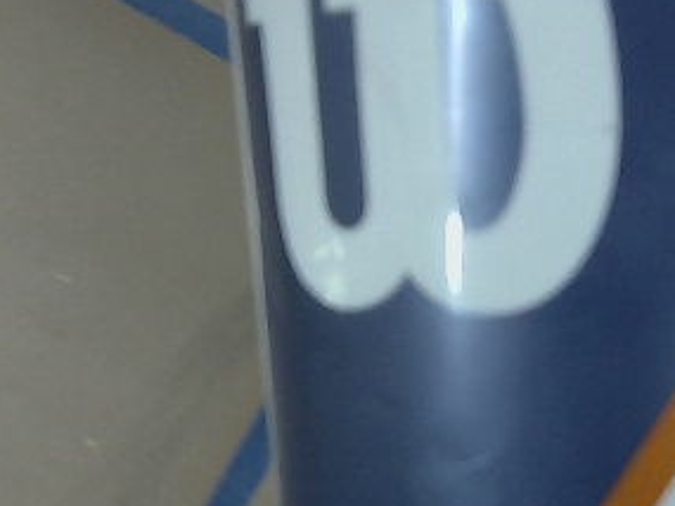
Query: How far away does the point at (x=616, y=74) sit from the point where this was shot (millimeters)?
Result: roughly 85 millimeters
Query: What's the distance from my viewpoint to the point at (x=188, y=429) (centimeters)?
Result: roughly 30.9 centimeters
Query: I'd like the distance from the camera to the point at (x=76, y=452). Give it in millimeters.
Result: roughly 312 millimeters
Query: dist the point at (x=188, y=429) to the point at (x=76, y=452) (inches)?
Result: roughly 1.2 inches
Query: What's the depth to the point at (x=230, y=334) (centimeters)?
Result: roughly 30.6 centimeters
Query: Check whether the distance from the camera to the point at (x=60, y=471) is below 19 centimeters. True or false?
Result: false
